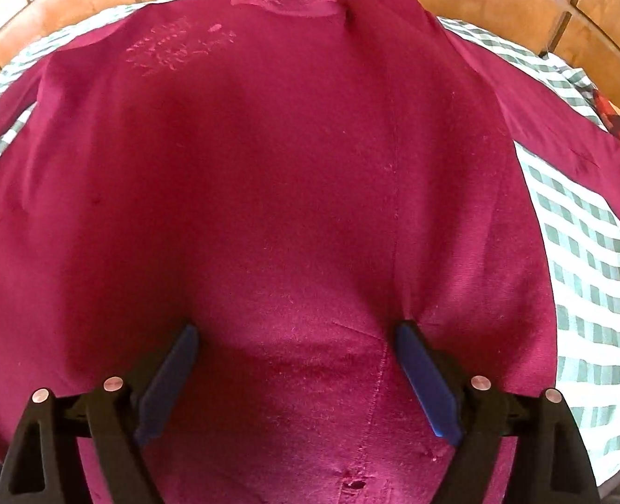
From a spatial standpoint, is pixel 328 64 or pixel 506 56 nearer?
pixel 328 64

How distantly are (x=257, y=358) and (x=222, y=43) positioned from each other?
19.3cm

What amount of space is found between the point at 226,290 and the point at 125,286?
50mm

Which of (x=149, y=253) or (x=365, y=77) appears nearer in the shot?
(x=149, y=253)

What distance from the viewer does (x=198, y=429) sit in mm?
99

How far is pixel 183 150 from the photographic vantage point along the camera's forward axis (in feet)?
0.44

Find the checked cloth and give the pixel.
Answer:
(601,294)

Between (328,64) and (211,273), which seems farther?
(328,64)

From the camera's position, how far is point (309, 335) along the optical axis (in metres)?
0.11

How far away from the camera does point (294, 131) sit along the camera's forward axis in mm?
136

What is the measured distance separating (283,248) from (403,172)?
7.1 cm

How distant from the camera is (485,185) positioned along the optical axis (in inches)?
5.55

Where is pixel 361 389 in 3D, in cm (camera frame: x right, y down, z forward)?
(2.2, 5.8, 11.0)

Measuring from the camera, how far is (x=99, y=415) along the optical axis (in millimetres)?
52

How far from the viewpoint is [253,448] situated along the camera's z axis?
10.0 cm

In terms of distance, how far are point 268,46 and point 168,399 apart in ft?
0.65

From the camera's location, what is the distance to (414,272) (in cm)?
12.3

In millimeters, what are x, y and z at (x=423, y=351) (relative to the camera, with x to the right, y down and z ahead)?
(41, 36, 94)
